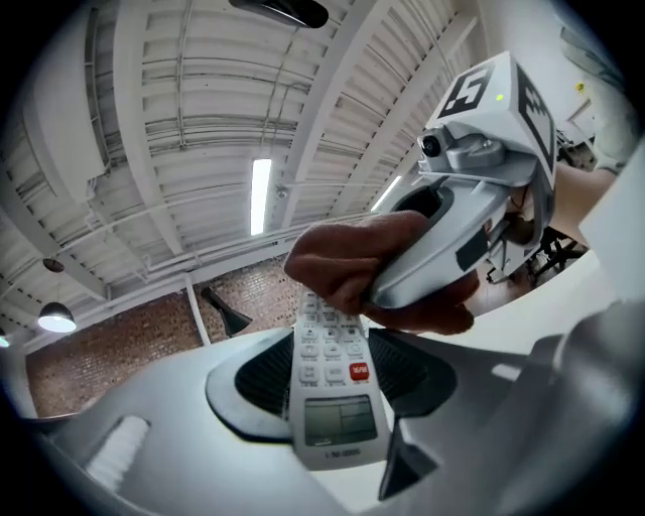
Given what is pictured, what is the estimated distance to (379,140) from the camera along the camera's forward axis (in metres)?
2.398

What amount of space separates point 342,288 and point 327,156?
9.292 ft

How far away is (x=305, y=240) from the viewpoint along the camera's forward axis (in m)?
0.114

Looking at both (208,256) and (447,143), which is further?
(208,256)

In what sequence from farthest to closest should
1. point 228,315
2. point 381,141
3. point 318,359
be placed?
point 381,141, point 228,315, point 318,359

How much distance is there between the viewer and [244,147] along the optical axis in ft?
4.966

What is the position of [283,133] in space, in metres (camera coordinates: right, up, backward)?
(-0.557, 1.574, -1.643)

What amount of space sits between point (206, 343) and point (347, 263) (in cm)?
264.7

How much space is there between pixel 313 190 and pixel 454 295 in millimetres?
3166

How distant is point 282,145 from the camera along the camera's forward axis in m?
1.791

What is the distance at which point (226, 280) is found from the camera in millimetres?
2387

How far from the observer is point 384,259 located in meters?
0.105

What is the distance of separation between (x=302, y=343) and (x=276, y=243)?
10.835 ft

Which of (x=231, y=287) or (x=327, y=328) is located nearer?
(x=327, y=328)

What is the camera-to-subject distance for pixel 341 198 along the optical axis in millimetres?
3550

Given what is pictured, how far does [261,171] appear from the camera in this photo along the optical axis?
1.369 m

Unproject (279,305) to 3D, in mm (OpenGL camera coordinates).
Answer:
(-823, -906, -2541)
